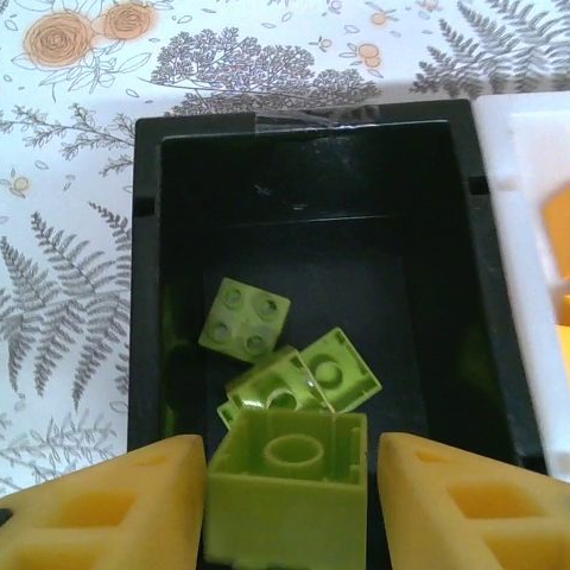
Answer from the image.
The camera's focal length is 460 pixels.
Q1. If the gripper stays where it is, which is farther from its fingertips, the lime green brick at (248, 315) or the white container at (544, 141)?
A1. The white container

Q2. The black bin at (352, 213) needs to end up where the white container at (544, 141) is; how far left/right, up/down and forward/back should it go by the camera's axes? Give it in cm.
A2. Right 6.6 centimetres, up 2.0 centimetres, back 5.2 centimetres

